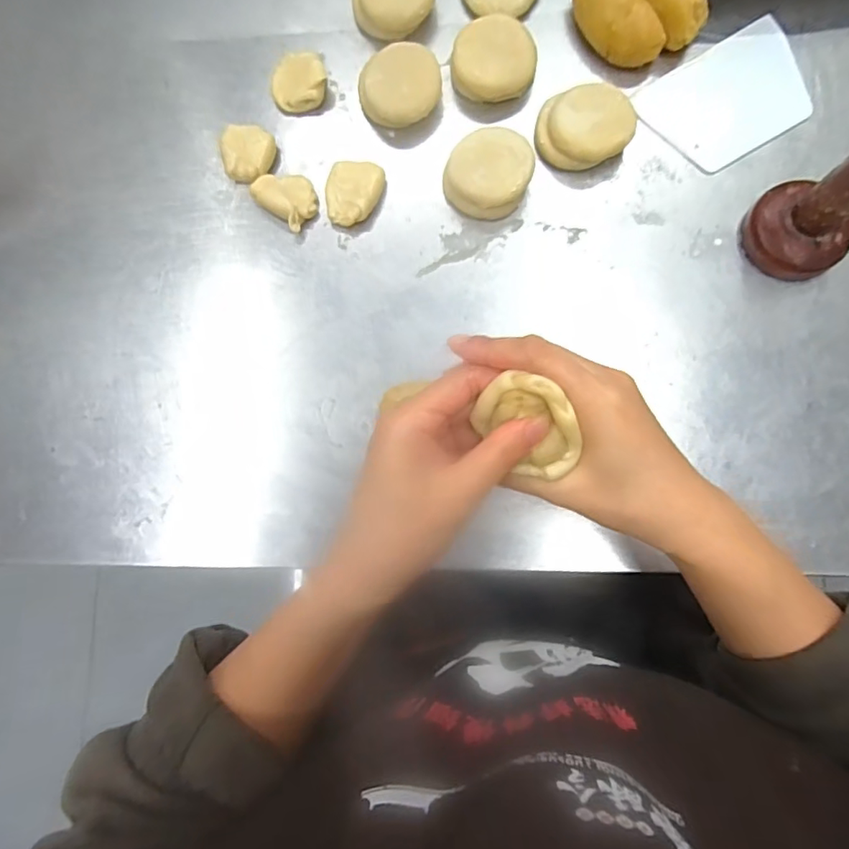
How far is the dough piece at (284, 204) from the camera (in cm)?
42.4
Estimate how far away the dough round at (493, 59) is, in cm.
41.9
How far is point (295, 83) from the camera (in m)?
0.428
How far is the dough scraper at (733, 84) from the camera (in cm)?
41.4
